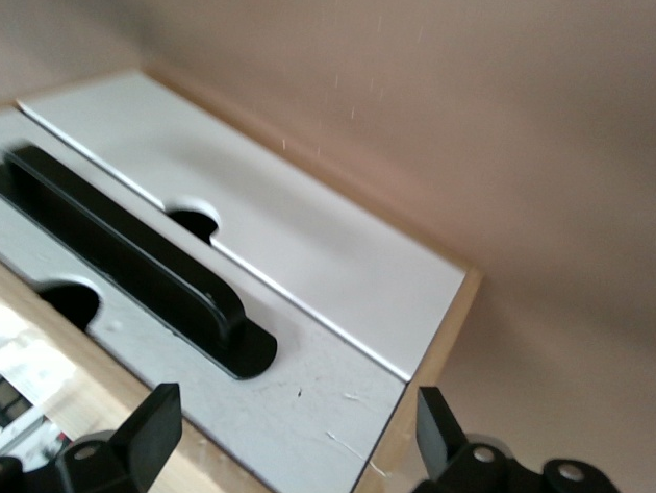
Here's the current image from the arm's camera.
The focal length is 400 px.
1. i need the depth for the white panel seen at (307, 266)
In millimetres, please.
241
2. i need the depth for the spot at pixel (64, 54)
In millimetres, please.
401
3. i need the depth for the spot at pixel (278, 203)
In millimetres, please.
272
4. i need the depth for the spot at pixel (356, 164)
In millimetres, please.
288
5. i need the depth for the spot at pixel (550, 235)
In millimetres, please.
242
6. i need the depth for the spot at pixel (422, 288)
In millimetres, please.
252
